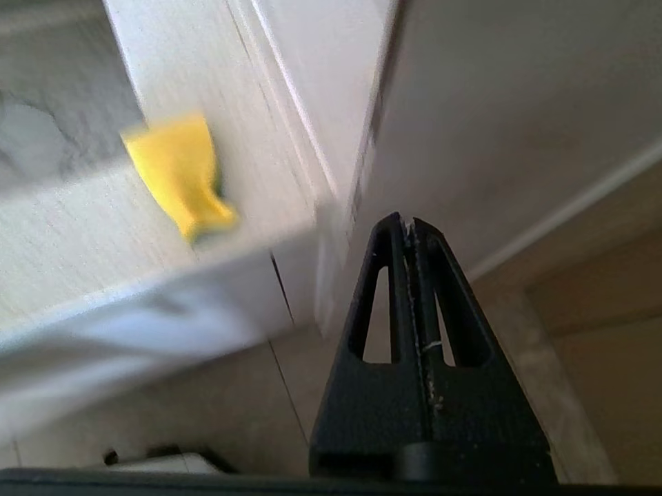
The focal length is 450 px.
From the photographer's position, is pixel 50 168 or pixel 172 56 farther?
pixel 50 168

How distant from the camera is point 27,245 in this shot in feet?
1.098

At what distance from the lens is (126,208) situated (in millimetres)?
347

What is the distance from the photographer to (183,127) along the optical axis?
36.2 cm

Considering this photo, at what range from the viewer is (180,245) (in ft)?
1.104

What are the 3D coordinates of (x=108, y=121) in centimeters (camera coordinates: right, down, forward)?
(-30.5, -17.5, 62.9)

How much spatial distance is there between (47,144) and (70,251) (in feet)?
1.219

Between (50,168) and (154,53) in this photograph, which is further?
(50,168)

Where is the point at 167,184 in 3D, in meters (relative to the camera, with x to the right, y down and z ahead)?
(-0.120, -0.047, 0.336)

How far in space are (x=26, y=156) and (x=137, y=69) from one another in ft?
1.067

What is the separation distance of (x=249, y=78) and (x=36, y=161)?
390 millimetres

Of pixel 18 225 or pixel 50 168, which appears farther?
pixel 50 168

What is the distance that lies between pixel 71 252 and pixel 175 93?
0.154 meters

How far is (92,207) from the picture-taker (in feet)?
1.138

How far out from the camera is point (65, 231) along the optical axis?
33.9 centimetres

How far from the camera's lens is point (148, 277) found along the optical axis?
1.075 feet

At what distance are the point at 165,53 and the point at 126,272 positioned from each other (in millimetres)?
201

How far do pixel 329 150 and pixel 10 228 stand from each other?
0.241 meters

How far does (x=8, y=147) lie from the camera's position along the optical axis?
61.8cm

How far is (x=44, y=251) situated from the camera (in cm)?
33.3

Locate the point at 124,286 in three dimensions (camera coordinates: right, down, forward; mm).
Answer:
(-146, 27, 325)
